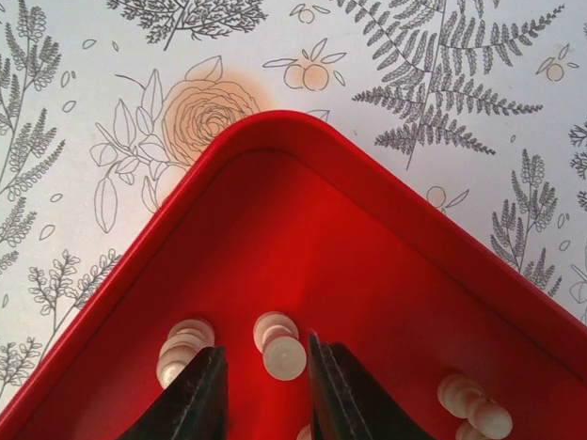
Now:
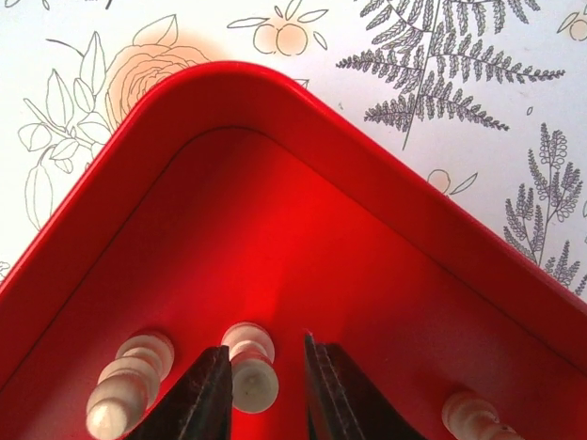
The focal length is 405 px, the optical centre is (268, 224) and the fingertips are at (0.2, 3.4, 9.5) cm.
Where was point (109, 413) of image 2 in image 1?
[176, 371]
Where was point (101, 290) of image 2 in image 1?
[156, 281]
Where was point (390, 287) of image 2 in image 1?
[396, 284]
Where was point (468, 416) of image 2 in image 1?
[459, 393]
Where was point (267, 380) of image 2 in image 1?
[297, 354]
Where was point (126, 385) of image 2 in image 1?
[187, 353]
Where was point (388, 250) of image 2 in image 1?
[394, 253]
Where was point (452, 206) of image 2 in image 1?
[450, 224]
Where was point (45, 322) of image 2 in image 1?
[112, 306]
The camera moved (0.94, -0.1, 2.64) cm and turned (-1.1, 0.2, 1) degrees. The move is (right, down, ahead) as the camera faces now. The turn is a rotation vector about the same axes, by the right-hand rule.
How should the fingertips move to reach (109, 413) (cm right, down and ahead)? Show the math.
In image 1: (176, 371)
Lens distortion: small
Without the rotation = (176, 371) rotated by (1.1, -0.2, -1) degrees = (178, 364)
Parallax in x = 178 - 109 = 69 px
Pixels from centre = 178 - 268 = -90 px
Depth = (focal length * move right - pixels from centre * move ahead) / parallax = (405 * 0.94 - (-90) * 2.64) / 69 = (380.7 - (-237.6)) / 69 = 618.3 / 69 = 9.0 cm
Right of the camera = (x - centre x) * depth / focal length = (109 - 268) * 9.0 / 405 = -3.5 cm
Down from the camera = (y - centre y) * depth / focal length = (413 - 224) * 9.0 / 405 = 4.2 cm
From the fingertips = (right, down, depth) - fingertips = (-3.5, 4.2, 9.0) - (0.2, 3.4, 9.5) = (-3.7, 0.8, -0.5) cm
Is that point where the fingertips would close? maybe
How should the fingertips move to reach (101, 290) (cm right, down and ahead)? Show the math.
In image 1: (156, 281)
Lens distortion: small
Without the rotation = (156, 281) rotated by (1.1, -0.2, -1) degrees = (156, 275)
Parallax in x = 156 - 101 = 55 px
Pixels from centre = 156 - 268 = -112 px
Depth = (focal length * move right - pixels from centre * move ahead) / parallax = (405 * 0.94 - (-112) * 2.64) / 55 = (380.7 - (-295.68)) / 55 = 676.38 / 55 = 12.3 cm
Right of the camera = (x - centre x) * depth / focal length = (101 - 268) * 12.3 / 405 = -5.1 cm
Down from the camera = (y - centre y) * depth / focal length = (290 - 224) * 12.3 / 405 = 2.0 cm
From the fingertips = (right, down, depth) - fingertips = (-5.1, 2.0, 12.3) - (0.2, 3.4, 9.5) = (-5.3, -1.4, 2.8) cm
Is that point where the fingertips would close? no
